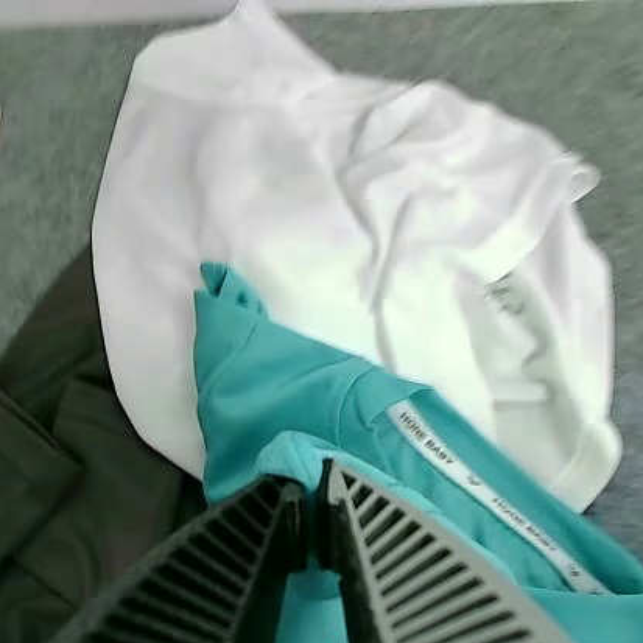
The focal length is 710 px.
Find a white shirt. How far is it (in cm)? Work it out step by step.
Location: (400, 224)
Endpoints: (93, 227), (608, 271)
Apparent span = sqrt((608 - 93)**2 + (271 - 227)**2) = 517 px
Actual span ~ 23.6 cm
Distance from the camera = focal length * actual span / apparent span = 710 * 23.6 / 517 = 32.4 cm
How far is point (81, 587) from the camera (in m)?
0.276
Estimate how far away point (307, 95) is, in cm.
35.5
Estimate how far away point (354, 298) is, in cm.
31.1
